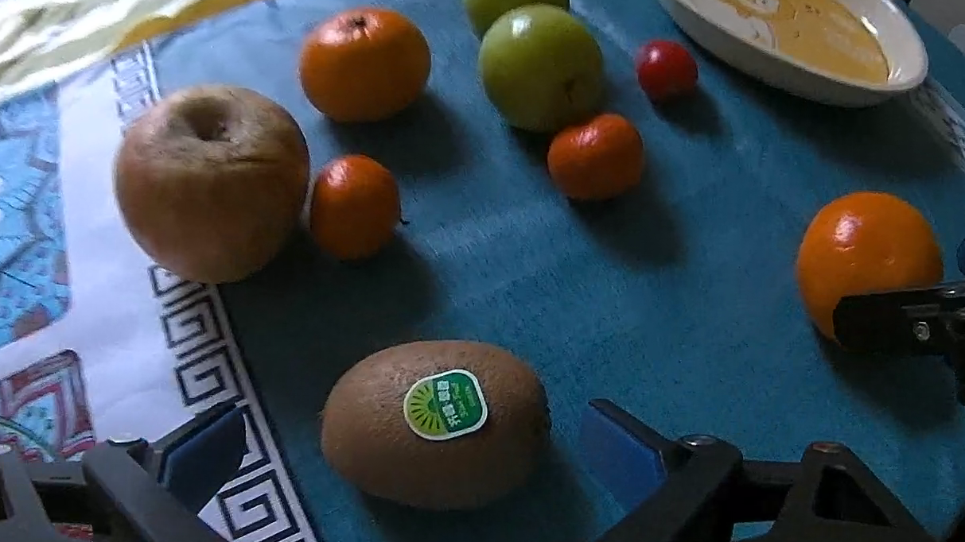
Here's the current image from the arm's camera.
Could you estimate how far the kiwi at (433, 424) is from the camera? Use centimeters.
14.6 centimeters
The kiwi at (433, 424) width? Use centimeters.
6.3 centimeters
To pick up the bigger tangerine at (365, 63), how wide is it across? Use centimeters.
5.7 centimeters
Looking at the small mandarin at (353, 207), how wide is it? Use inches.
1.3 inches
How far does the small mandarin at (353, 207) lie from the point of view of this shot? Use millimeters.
198 millimeters
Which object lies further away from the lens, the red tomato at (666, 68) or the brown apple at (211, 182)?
the red tomato
